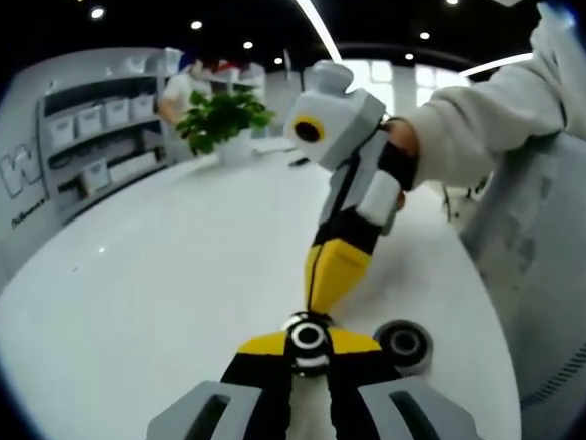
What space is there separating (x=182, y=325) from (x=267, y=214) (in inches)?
8.29

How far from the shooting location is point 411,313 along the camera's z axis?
138 mm

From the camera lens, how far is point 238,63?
3258 millimetres

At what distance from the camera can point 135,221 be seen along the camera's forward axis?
0.38 metres

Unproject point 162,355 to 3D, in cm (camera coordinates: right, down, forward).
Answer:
(-10.4, 10.3, 11.8)

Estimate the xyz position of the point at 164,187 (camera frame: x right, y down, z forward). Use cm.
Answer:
(-43.5, -11.4, 62.3)

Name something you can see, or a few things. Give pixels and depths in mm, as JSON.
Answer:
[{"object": "potted plant", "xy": [224, 118], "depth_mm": 636}, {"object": "small metal wheel", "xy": [309, 334], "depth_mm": 119}]

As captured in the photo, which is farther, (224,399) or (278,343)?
(278,343)

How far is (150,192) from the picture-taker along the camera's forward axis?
1.960 feet

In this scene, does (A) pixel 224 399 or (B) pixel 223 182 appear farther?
(B) pixel 223 182

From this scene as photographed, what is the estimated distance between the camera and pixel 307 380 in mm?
104

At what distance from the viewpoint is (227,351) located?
4.97 inches

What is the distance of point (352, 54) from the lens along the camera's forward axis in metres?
3.92

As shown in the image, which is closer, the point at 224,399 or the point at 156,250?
the point at 224,399

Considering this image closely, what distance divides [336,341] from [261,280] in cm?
11.4

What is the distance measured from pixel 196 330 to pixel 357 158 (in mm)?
193

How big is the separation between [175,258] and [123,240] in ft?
0.59

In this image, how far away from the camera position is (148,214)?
1.332 ft
